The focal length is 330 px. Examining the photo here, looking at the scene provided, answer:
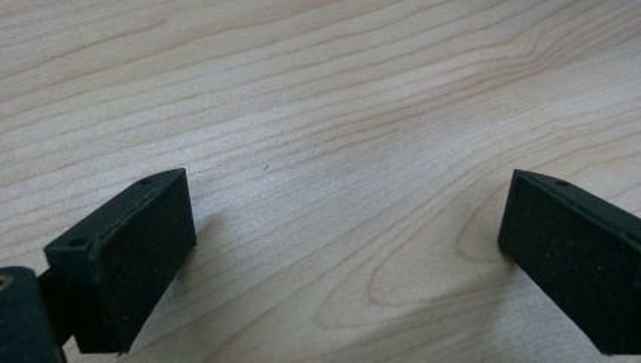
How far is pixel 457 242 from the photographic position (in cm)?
9.6

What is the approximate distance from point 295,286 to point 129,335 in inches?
1.65

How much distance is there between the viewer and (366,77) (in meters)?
0.12

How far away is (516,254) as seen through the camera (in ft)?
0.28

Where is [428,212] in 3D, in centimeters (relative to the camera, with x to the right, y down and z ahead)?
(3.3, 0.9, 10.0)

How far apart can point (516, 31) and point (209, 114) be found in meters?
0.13

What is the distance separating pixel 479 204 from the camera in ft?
0.33

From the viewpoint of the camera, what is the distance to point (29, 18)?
134 millimetres

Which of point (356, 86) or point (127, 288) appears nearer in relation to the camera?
point (127, 288)

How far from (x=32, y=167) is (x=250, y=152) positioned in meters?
0.07

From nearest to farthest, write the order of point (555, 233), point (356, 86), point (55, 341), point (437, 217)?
point (55, 341) < point (555, 233) < point (437, 217) < point (356, 86)

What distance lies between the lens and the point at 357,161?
10.8cm

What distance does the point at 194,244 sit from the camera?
3.71 inches

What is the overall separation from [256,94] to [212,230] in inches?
2.02

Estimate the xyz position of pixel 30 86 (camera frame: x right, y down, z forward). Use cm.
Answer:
(-10.6, -3.5, 11.9)

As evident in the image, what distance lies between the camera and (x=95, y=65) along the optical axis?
0.12 metres

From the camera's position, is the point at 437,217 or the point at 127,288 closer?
the point at 127,288

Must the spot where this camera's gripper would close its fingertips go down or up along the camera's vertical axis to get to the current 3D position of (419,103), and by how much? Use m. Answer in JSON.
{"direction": "up", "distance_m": 0.035}

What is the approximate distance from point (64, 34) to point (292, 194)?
116mm

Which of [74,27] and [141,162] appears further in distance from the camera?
[74,27]

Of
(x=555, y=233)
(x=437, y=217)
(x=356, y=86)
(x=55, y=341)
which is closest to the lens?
(x=55, y=341)

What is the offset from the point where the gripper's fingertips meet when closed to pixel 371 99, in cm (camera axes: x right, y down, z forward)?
(0.9, -3.7, 0.4)

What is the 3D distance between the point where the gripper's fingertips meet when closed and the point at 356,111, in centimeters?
3.3

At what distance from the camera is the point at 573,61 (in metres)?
0.13

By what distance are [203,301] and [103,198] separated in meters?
0.05

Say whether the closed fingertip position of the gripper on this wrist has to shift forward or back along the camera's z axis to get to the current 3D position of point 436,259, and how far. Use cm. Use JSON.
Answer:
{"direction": "back", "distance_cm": 1.9}

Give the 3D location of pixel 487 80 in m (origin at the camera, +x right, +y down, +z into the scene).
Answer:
(0.062, -0.038, 0.122)
